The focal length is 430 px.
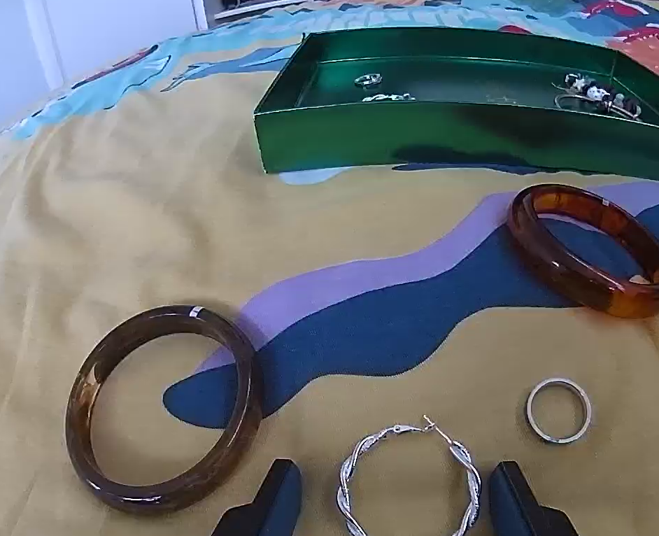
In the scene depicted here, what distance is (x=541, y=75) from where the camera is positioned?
326 mm

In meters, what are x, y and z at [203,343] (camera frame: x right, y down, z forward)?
(-0.045, 0.025, 0.148)

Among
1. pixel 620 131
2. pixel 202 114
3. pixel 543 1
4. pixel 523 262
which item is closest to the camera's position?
pixel 523 262

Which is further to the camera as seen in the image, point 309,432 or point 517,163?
point 517,163

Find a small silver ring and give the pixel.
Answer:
(560,408)

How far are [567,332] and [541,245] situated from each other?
0.106 feet

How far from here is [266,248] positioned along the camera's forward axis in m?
0.176

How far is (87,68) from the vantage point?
1.919 meters

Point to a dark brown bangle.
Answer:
(161, 397)

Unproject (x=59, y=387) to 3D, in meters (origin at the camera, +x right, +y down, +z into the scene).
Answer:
(-0.110, 0.040, 0.144)

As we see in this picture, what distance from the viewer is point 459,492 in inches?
3.74

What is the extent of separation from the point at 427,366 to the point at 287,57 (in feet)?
1.293

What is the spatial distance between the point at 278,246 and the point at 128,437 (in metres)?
0.093

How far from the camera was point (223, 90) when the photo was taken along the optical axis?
1.144ft

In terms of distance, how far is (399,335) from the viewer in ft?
0.437

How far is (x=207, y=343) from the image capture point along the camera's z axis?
14.7 centimetres

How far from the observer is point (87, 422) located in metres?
0.130

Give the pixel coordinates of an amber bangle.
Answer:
[592,250]

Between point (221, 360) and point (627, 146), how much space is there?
0.727 feet

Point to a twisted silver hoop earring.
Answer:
(410, 496)

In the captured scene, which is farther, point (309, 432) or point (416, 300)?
point (416, 300)
